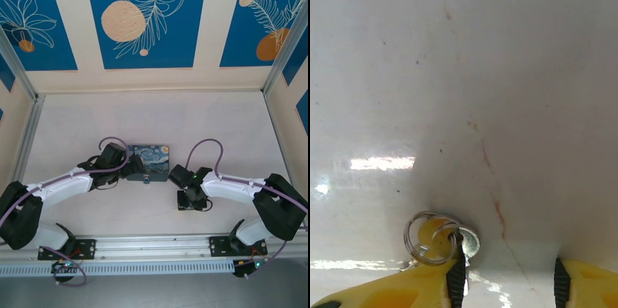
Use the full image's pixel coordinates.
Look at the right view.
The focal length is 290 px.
Relative to where the gripper currently aims, the key at (468, 242) lies 1.2 cm to the left and 1.2 cm up.
